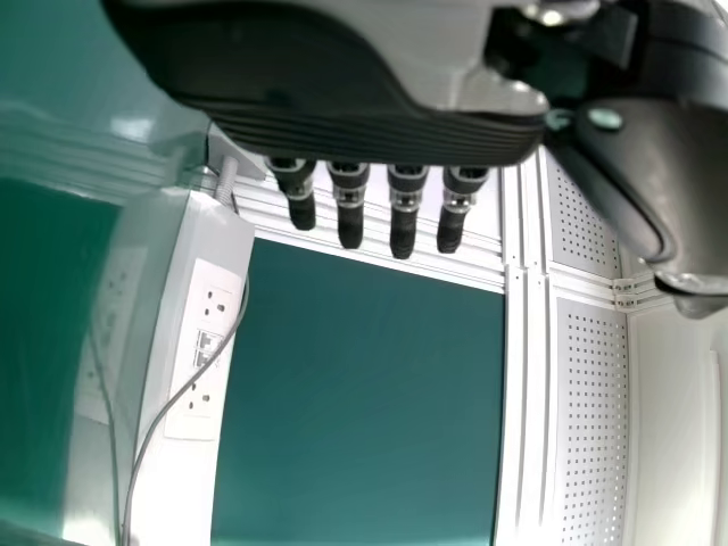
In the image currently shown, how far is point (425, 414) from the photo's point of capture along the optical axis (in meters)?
0.62

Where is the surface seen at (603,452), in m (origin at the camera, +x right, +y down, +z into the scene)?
(0.441, 0.369, 0.746)

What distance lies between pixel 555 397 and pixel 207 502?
1.897 feet

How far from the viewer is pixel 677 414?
69.8 cm

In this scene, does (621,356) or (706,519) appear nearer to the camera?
(706,519)

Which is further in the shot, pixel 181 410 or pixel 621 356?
pixel 621 356

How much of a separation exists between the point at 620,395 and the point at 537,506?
31.0 centimetres

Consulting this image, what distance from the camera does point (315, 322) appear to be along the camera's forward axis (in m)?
0.60

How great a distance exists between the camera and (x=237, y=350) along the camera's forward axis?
21.22 inches

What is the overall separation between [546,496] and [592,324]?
344mm

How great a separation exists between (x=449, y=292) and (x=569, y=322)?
0.27 m

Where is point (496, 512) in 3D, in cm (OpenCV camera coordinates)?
(19.2, 39.6, 62.1)

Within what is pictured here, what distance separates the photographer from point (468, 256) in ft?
2.41

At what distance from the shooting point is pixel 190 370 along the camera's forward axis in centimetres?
46.9

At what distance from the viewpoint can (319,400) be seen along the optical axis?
564 millimetres

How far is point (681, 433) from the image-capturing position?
0.68 meters

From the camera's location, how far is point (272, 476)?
508mm

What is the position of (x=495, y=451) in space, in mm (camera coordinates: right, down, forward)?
(191, 301, 654)

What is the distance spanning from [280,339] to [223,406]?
0.11 meters

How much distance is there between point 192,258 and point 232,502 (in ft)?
0.97
